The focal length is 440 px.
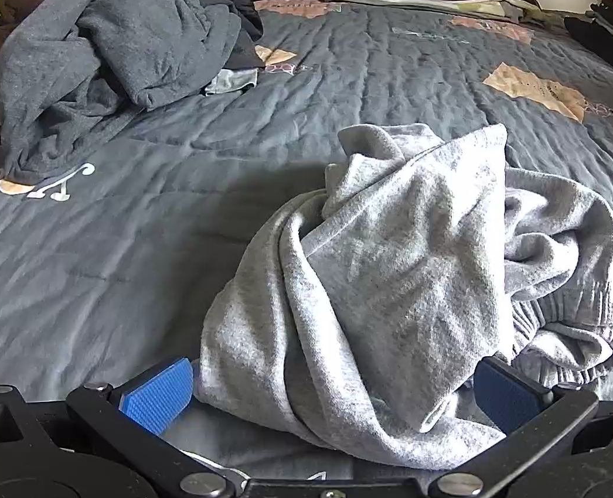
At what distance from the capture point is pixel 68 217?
1.181 ft

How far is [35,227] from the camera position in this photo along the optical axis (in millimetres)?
349

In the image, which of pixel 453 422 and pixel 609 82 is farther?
pixel 609 82

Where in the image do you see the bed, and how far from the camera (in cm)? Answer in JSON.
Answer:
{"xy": [27, 289], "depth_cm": 29.4}

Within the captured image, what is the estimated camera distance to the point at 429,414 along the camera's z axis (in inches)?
7.31

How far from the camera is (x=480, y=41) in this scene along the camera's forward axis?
2.911ft

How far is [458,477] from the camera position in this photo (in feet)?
0.196

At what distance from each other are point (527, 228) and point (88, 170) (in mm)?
412

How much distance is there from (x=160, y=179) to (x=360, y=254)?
248 millimetres

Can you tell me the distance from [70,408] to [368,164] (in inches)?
7.98

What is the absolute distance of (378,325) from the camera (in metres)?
0.217

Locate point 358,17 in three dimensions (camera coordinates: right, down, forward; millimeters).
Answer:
(124, -576, 978)

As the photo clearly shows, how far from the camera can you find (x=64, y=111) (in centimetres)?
40.9

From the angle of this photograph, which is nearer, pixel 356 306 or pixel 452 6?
pixel 356 306

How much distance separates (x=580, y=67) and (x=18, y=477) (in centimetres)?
113.8

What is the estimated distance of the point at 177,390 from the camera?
12.8cm

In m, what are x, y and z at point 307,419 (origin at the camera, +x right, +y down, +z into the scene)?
(0.000, 0.085, 0.207)

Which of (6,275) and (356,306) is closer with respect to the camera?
(356,306)
